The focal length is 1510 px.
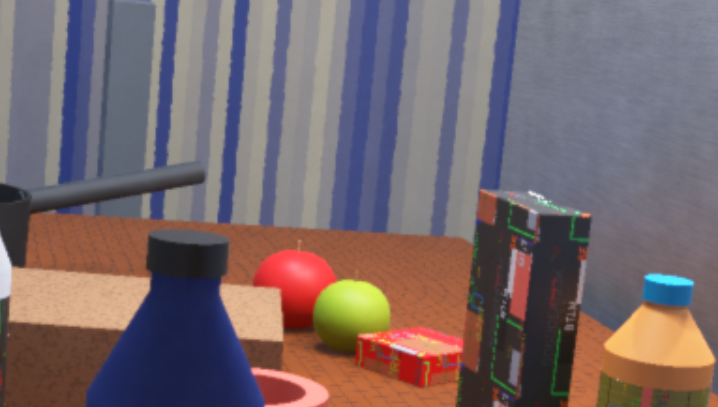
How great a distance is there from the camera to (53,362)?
40.90 inches

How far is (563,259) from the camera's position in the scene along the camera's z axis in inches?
36.95

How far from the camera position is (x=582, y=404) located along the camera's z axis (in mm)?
1185

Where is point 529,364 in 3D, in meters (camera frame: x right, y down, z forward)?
(0.107, 0.101, 0.943)

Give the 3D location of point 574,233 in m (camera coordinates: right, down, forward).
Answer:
(0.134, 0.018, 0.938)

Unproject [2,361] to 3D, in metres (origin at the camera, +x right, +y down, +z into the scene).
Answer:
(-0.213, 0.096, 0.940)

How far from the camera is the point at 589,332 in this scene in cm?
145.3

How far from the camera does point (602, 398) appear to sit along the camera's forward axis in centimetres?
91.5

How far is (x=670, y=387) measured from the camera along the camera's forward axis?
0.888m

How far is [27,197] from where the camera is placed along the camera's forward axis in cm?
133.0

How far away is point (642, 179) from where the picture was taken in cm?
154.0

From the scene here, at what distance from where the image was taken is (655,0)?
1539 millimetres
